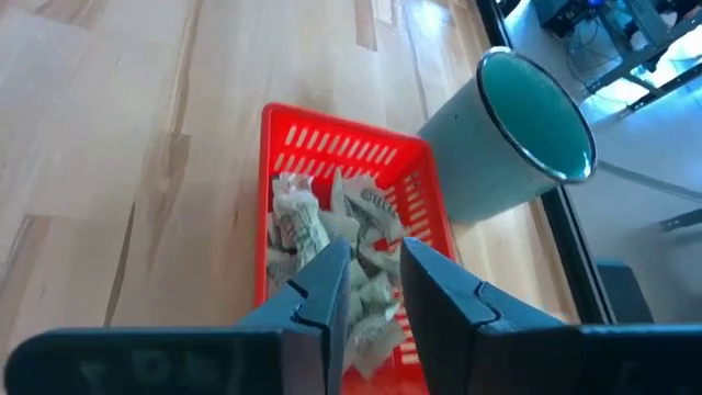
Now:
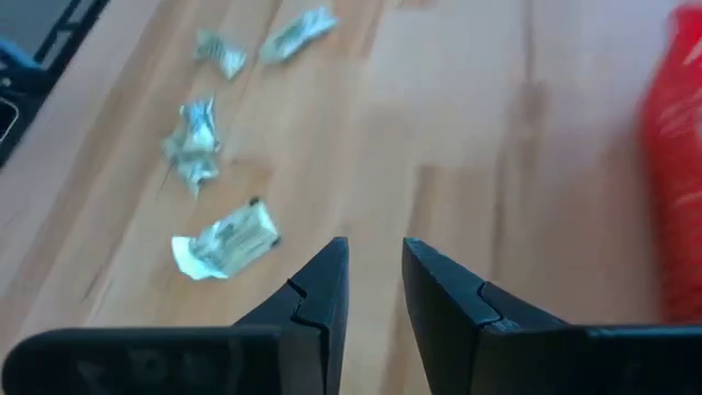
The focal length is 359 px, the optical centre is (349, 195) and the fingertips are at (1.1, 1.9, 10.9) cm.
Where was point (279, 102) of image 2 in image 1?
out of view
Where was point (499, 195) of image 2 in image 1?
[126, 245]
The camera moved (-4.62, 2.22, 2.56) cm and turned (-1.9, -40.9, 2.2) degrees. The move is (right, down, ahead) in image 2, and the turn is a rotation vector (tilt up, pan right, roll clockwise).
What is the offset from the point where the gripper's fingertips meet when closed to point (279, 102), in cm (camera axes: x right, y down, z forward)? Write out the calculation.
Same point in image 1: out of view, so can't triangulate
Depth by eye: about 24.6 cm
Right of the camera = (x - centre x) * depth / focal length = (279 - 349) * 24.6 / 359 = -4.8 cm
Down from the camera = (y - centre y) * depth / focal length = (102 - 195) * 24.6 / 359 = -6.4 cm
Offset = (right, down, depth) - fingertips = (-4.8, -6.4, 24.6) - (1.1, 1.9, 10.9) = (-5.9, -8.3, 13.7) cm
Is that point where the fingertips would close? no
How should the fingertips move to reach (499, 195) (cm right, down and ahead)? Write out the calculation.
Same point in image 1: (126, 245)
Lens distortion: small
Without the rotation = (126, 245) rotated by (1.9, 40.9, -2.2) degrees = (408, 229)
Shift in x = 408 - 499 = -91 px
Pixels from centre = 408 - 349 = 59 px
Depth = (focal length * move right - pixels from centre * move ahead) / shift = (359 * (-4.62) - 59 * 2.56) / (-91) = (-1658.58 - 151.04) / (-91) = -1809.62 / (-91) = 19.9 cm
Right of the camera = (x - centre x) * depth / focal length = (499 - 349) * 19.9 / 359 = 8.3 cm
Down from the camera = (y - centre y) * depth / focal length = (195 - 195) * 19.9 / 359 = 0.0 cm
Offset = (right, down, depth) - fingertips = (8.3, 0.0, 19.9) - (1.1, 1.9, 10.9) = (7.2, -1.9, 9.0) cm
Is that point where the fingertips would close? no
